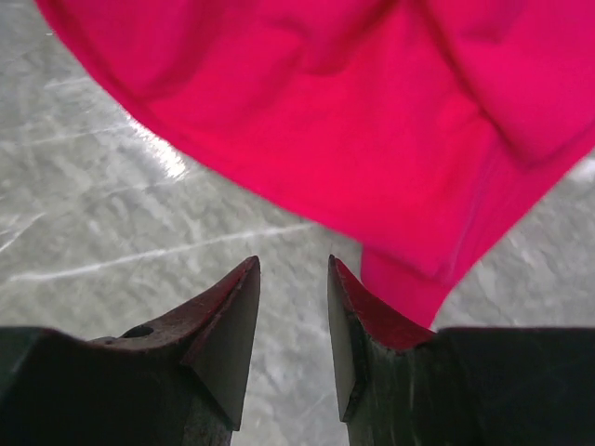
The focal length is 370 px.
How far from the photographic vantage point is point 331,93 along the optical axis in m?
0.20

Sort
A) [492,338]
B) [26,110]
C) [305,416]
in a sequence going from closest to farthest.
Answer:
1. [492,338]
2. [26,110]
3. [305,416]

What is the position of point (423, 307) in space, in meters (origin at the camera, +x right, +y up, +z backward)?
(0.071, -0.051, -0.217)

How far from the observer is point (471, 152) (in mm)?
196

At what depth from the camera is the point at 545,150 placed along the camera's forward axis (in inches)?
7.57

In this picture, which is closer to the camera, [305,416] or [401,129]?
[401,129]

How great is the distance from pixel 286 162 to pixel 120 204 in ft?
0.34

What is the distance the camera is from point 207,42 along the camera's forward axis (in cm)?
19.5

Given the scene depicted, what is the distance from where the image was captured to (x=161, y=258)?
0.22 metres

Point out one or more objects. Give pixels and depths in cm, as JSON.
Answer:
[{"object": "shirt", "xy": [371, 121], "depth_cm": 20.1}]

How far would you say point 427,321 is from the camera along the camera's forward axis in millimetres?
218

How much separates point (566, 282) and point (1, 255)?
34.5 centimetres

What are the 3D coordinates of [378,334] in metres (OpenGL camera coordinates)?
(0.015, -0.023, -0.074)

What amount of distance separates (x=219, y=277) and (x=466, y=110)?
0.17 meters

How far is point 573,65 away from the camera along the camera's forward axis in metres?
0.19

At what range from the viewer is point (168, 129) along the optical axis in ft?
0.67

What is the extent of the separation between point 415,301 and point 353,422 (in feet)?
0.50

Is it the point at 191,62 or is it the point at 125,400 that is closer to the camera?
the point at 125,400
